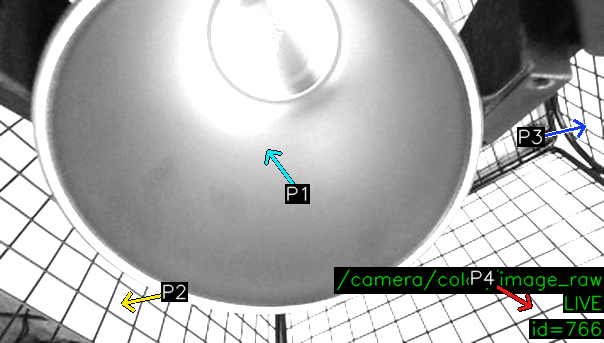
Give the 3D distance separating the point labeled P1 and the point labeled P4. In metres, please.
~0.305 m
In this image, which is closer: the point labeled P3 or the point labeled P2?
The point labeled P3
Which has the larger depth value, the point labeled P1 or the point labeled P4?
The point labeled P4
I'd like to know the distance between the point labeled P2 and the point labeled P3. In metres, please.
~0.325 m
